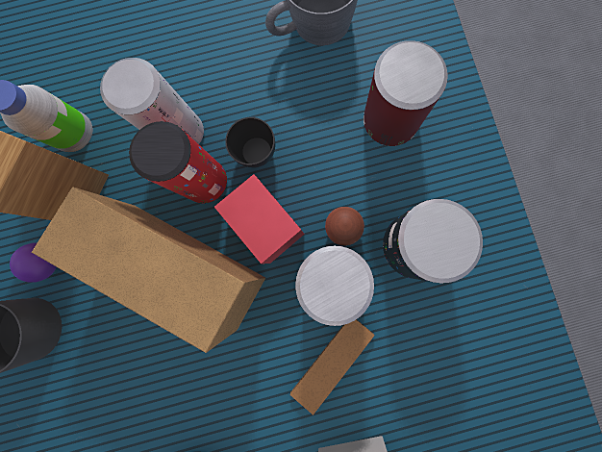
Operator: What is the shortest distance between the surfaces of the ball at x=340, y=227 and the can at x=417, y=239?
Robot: 2.5 centimeters
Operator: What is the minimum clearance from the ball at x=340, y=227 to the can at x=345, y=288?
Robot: 0.6 centimeters
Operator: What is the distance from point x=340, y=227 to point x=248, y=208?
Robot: 9.7 centimeters
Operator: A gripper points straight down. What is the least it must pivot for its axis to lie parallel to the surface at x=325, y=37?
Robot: 8 deg
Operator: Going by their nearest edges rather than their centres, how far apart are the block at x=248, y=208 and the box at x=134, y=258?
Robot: 1.6 centimeters
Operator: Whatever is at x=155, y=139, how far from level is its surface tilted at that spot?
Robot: 0 deg
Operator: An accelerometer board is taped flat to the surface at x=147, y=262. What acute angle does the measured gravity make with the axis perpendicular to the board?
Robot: 0 deg
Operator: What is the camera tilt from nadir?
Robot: 6 deg
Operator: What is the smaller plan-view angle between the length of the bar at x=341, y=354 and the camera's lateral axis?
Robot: 51 deg
